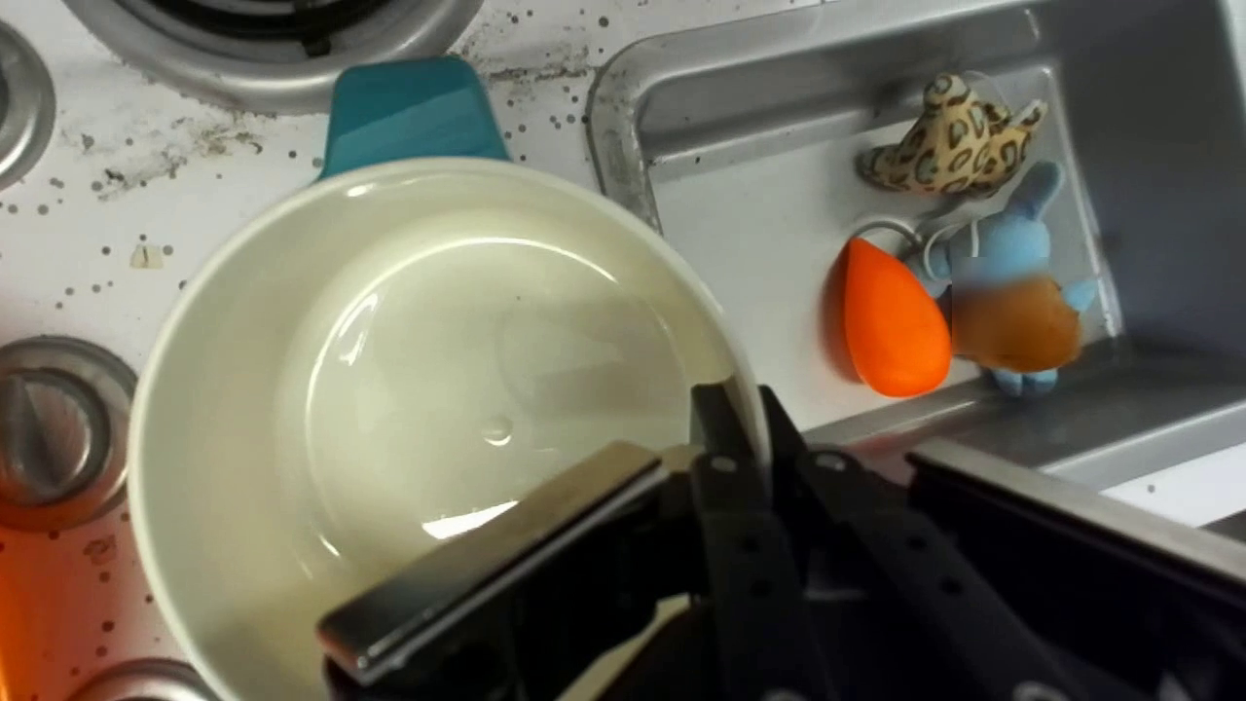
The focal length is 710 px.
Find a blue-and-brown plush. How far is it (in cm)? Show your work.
Pixel: (1014, 322)
Edge pixels: (980, 221), (1077, 354)
Span in the image = √((1077 − 980)² + (354 − 221)²) = 165 px
True span ≈ 6.7 cm
Depth = focal length × true span ÷ span in the image = 710 × 6.7 ÷ 165 = 28.8 cm
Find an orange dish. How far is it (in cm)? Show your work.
Pixel: (897, 334)
Edge pixels: (875, 245), (912, 395)
Span in the image = √((912 − 875)² + (395 − 245)²) = 154 px
True span ≈ 6.6 cm
Depth = focal length × true span ÷ span in the image = 710 × 6.6 ÷ 154 = 30.4 cm
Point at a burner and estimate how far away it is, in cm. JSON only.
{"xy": [253, 55], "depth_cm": 19.9}
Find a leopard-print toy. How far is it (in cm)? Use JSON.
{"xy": [958, 157], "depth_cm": 28.4}
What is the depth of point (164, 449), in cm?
14.2
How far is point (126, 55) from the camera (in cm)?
19.4
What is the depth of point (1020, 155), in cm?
29.7
